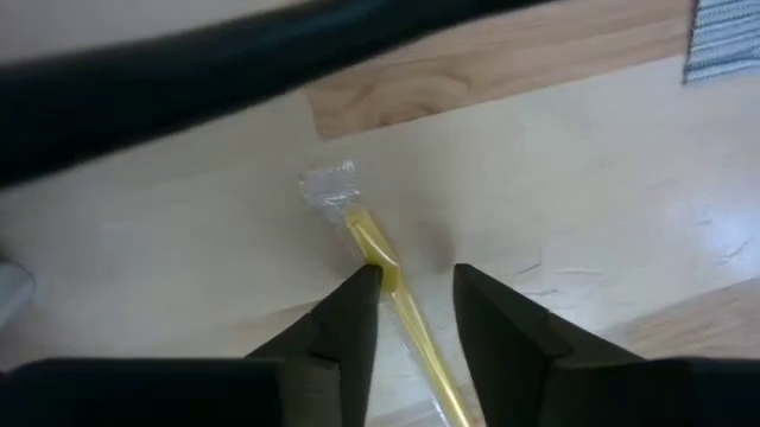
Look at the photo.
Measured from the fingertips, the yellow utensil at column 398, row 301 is 0.9 cm away.
